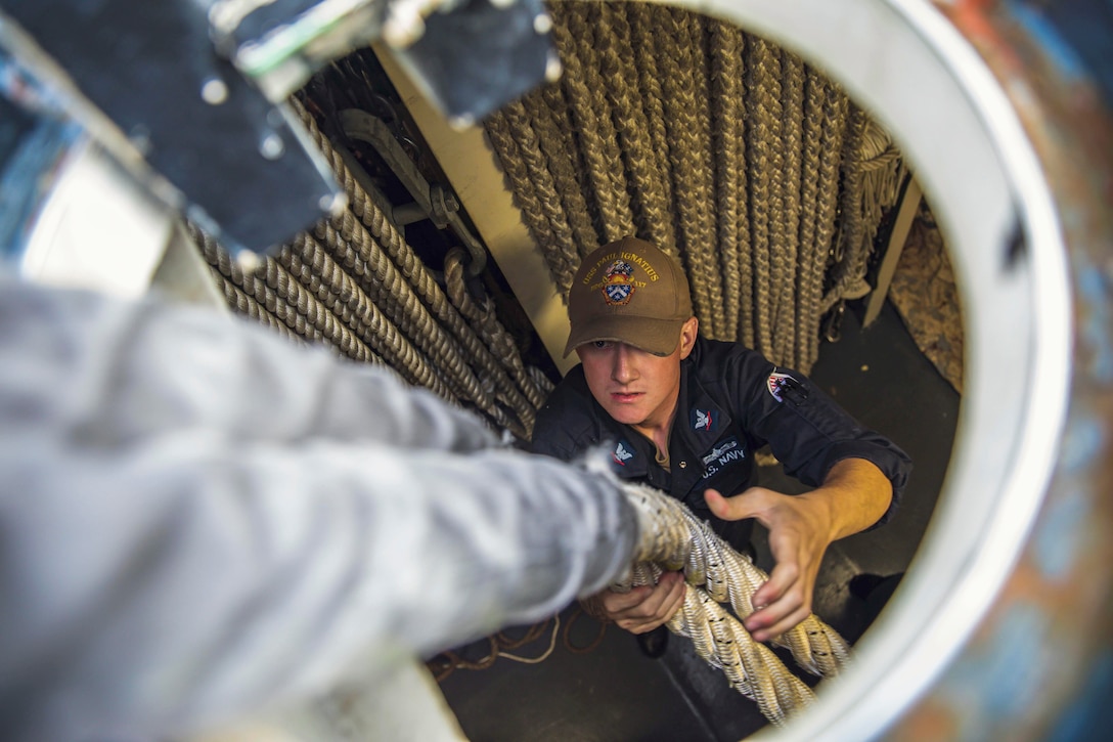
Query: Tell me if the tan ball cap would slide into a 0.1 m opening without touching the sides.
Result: no
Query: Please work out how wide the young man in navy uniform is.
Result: about 0.52 m
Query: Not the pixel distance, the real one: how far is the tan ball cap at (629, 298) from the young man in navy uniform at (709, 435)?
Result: about 0.26 m
